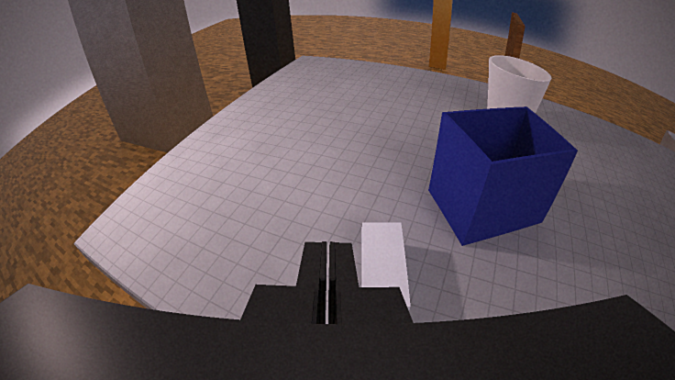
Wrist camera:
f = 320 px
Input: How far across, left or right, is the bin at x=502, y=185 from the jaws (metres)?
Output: right by 0.130 metres
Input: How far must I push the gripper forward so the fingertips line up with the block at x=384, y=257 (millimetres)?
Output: roughly 94 millimetres
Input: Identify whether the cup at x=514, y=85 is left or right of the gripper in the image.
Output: right
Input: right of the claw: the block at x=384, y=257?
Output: yes
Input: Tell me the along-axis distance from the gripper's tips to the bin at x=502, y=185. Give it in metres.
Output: roughly 0.098 metres
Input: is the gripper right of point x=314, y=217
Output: yes
